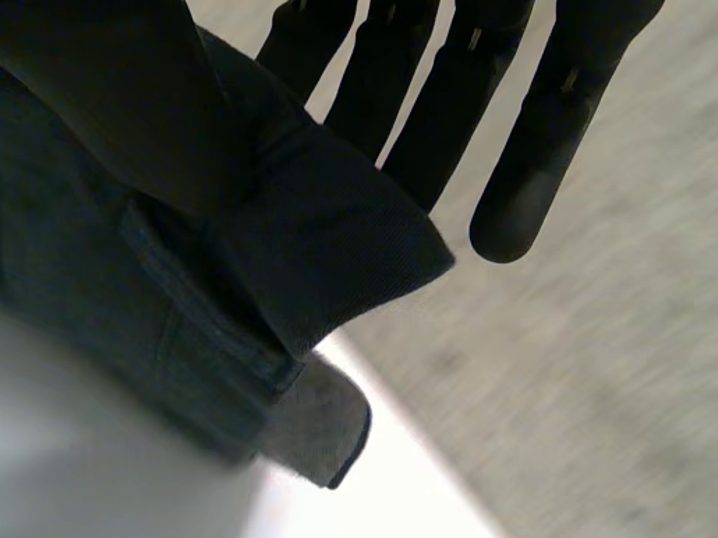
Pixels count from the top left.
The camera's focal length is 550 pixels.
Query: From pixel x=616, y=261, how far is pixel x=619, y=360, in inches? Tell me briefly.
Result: 3.5 inches or so.
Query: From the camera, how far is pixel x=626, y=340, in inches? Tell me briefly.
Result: Roughly 19.7 inches.
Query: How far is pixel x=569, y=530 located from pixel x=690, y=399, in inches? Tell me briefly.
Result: They're about 6.1 inches apart.
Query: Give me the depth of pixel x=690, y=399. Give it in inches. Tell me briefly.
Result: Depth: 19.0 inches.
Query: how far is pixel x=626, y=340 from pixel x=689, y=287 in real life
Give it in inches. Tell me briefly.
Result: About 2.8 inches apart.
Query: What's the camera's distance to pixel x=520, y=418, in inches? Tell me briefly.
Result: Its depth is about 20.6 inches.
